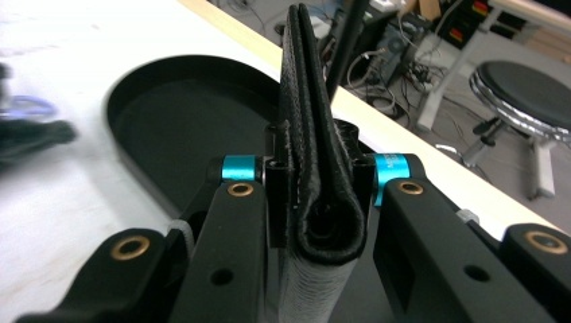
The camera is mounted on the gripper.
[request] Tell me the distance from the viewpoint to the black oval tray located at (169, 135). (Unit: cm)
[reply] 25.3 cm
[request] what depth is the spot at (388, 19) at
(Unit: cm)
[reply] 142.6 cm
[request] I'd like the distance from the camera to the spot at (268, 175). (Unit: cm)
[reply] 8.7 cm
